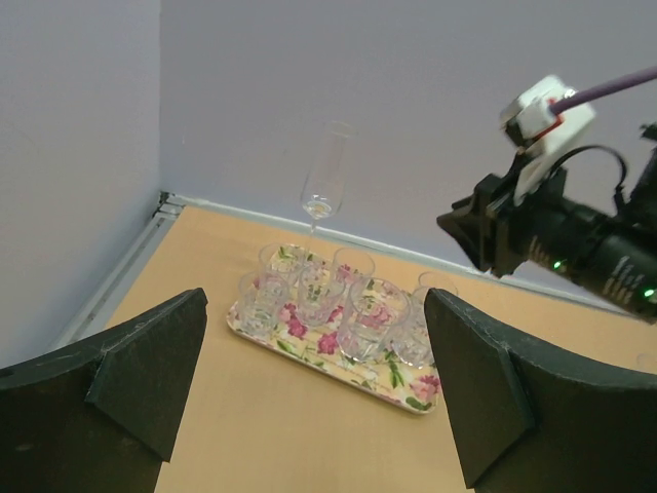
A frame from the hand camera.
(1) Need the camera-distance difference: the surface at (465,27) minus the surface at (580,129).
Solution: 285 millimeters
(2) dist the surface at (580,129) to the surface at (217,402)?
Solution: 426 millimeters
(3) In terms of distance from the camera, does the surface at (217,402) exceed the surface at (148,77)?
Solution: no
